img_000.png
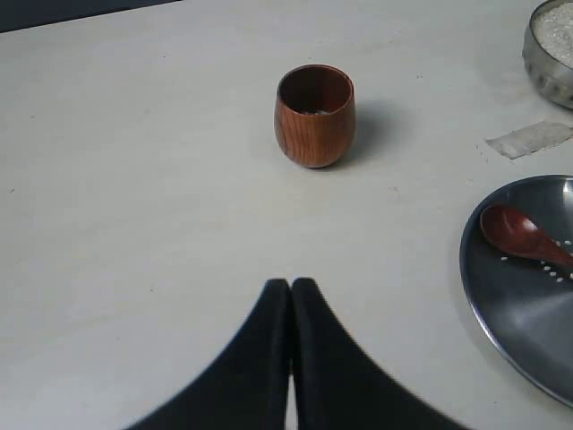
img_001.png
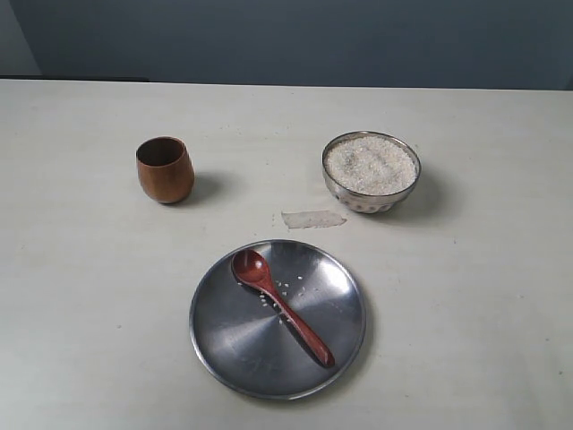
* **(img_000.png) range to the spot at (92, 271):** 37.3 cm.
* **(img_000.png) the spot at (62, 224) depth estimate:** 39.9 cm.
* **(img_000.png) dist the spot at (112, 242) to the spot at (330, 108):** 23.4 cm.
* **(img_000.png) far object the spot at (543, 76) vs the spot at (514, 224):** The spot at (543, 76).
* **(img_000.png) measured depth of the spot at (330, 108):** 42.5 cm.
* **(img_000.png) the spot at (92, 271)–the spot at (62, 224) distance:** 6.0 cm.
